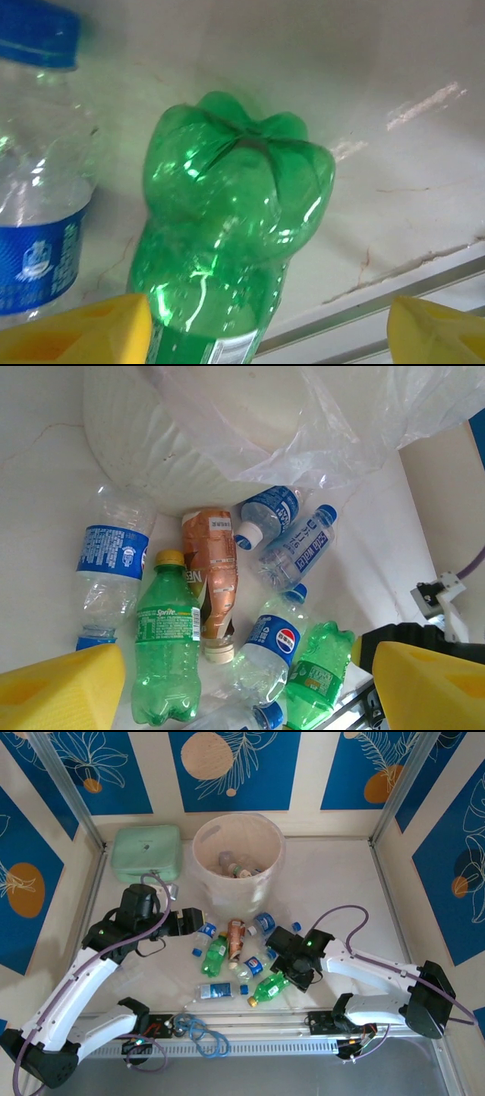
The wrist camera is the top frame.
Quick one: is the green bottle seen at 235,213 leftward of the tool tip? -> Yes.
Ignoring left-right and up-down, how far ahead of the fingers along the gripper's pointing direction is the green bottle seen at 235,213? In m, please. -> Estimated 0.022 meters.
